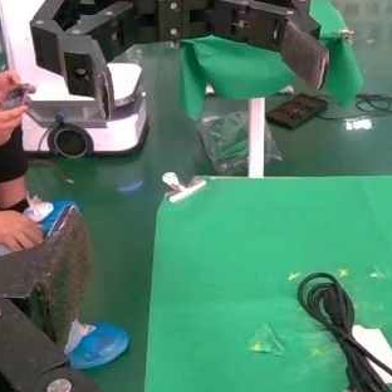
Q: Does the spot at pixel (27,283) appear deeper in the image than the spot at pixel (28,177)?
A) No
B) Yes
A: A) No
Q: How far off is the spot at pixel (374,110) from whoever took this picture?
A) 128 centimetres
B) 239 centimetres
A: B) 239 centimetres
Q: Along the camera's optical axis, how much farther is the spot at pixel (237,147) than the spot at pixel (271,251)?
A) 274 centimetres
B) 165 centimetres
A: B) 165 centimetres
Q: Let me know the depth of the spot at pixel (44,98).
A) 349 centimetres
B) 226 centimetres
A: B) 226 centimetres
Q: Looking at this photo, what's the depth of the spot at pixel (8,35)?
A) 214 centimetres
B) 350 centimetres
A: A) 214 centimetres
